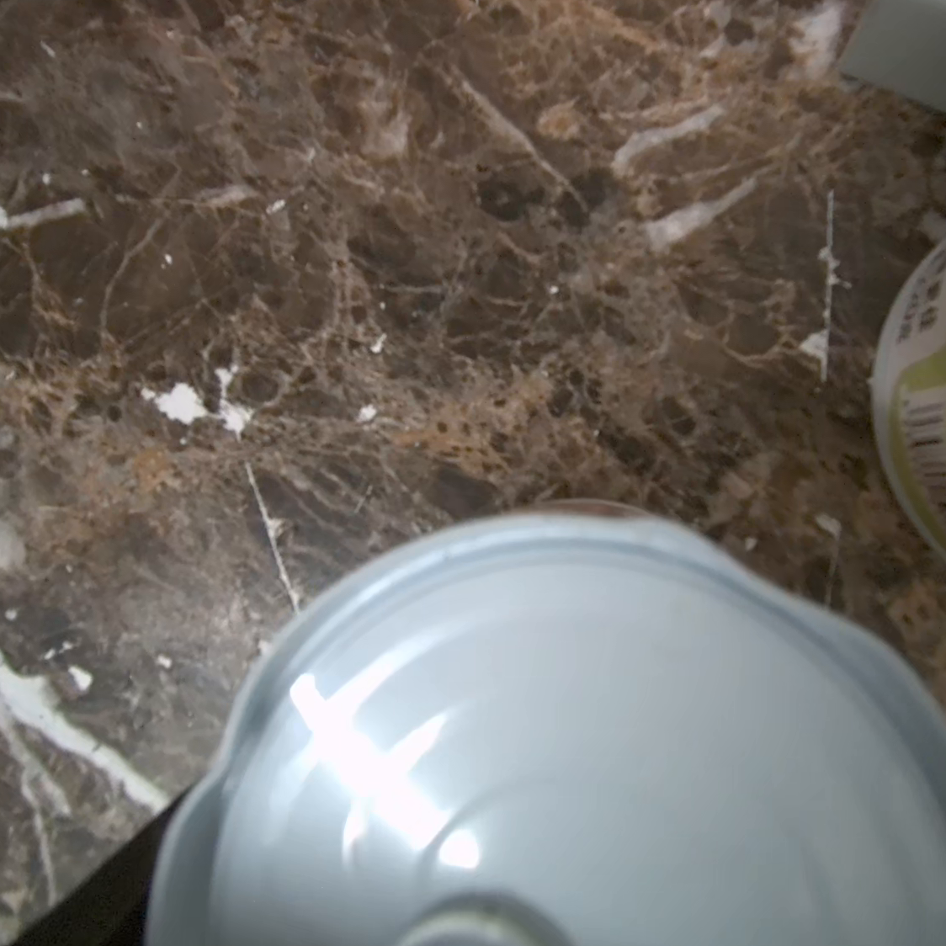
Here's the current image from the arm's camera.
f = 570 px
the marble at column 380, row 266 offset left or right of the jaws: left 2.9 cm
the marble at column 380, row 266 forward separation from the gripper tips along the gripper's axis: 6.0 cm
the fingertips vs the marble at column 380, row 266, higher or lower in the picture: lower
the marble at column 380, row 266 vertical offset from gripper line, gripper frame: up 6.6 cm
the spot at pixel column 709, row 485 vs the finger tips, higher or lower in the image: higher
